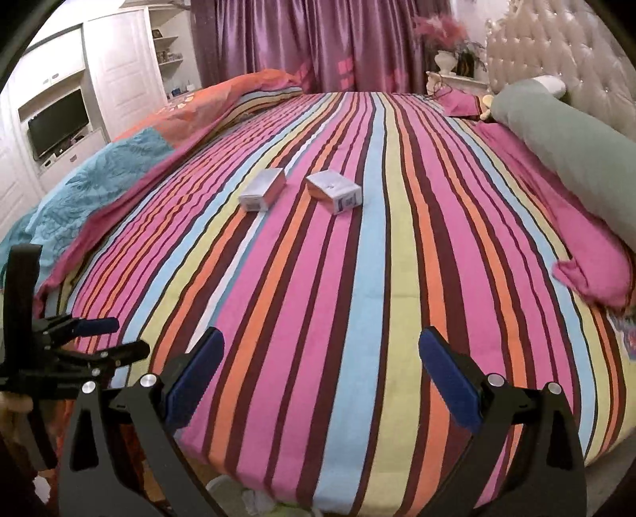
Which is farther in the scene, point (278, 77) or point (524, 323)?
point (278, 77)

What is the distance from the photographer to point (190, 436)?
0.16m

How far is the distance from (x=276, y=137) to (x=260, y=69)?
7.106ft

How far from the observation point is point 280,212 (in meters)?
0.36

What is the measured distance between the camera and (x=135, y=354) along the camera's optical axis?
144mm

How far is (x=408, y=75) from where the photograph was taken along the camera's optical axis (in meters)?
1.76

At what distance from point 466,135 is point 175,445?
81.5 centimetres

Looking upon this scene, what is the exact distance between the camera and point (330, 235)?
12.09 inches

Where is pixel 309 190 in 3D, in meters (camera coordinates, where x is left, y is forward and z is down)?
(0.022, 0.373, -0.110)

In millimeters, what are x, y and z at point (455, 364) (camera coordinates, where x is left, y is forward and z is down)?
(-51, 77, 40)

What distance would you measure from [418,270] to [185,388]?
242mm

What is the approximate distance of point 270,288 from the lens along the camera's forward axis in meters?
0.26

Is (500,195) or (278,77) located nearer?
(500,195)

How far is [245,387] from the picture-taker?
18.5cm

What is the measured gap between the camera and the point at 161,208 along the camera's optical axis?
0.44 metres

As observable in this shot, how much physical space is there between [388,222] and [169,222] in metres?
0.38

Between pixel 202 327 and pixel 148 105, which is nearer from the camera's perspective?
pixel 202 327

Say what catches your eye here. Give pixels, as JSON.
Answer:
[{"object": "tufted headboard", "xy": [557, 52]}]
